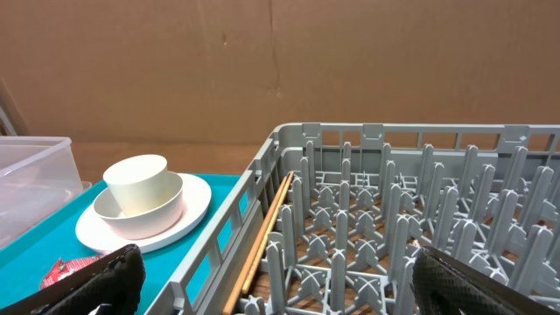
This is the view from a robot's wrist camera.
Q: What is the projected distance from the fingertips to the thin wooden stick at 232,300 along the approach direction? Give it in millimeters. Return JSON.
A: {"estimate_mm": 108}
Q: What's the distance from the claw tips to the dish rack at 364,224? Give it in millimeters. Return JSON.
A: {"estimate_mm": 279}
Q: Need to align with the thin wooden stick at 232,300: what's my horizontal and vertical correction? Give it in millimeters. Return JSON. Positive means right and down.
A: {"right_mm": -42, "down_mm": 156}
